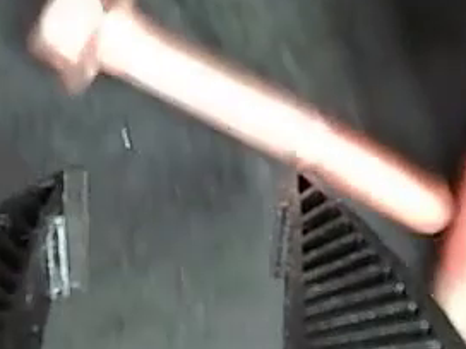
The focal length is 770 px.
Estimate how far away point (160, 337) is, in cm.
15.7
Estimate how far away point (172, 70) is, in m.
0.117
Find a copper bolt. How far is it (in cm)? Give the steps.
Position in the image: (84, 35)
Edges: (43, 11), (401, 157)
Apparent span = √((401 - 43)² + (157 - 11)²) = 387 px
Real span ≈ 6.0 cm
Depth = focal length · real span / apparent span = 770 · 6.0 / 387 = 11.9 cm
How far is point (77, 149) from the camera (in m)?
0.134
